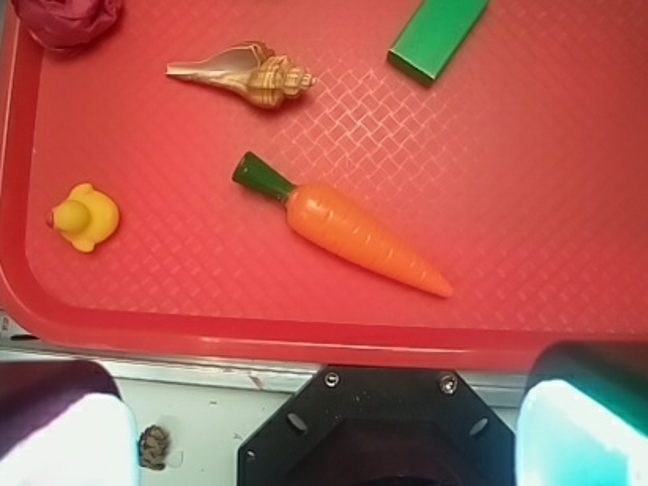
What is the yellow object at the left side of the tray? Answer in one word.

Duck

Quick check: how far is the green rectangular block seen at (442, 22) from the spot at (201, 202)?

16.4 centimeters.

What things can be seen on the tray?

Carrot, duck, seashell, green block, crumpled dark red object

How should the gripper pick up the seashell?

Grip it gently around its thicker middle, since the thin end could chip.

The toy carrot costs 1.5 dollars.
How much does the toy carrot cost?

1.5 dollars

